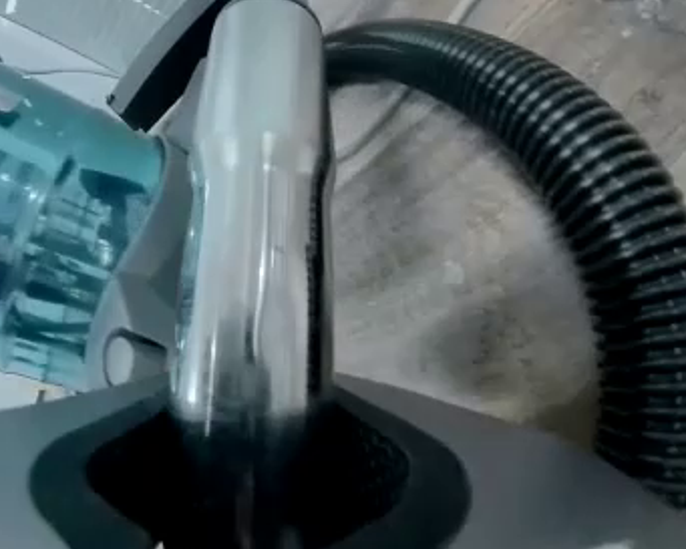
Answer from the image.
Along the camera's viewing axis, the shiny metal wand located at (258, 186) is 75 mm out.
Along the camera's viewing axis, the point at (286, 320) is 75 mm out.
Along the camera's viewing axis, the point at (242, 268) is 72 mm out.
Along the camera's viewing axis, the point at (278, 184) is 77 mm out.
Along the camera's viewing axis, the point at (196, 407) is 68 mm out.
